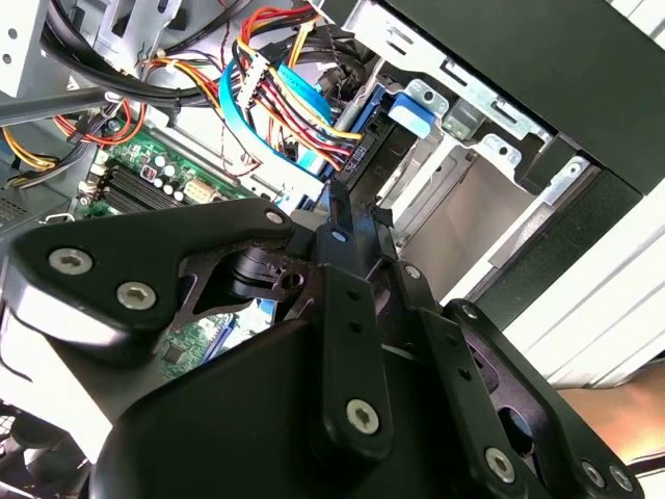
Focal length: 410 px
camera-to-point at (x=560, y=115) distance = 5 in
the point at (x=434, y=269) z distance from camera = 11 in
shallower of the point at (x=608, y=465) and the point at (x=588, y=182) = The point at (x=608, y=465)
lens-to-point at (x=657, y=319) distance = 14 in
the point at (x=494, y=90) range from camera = 6 in
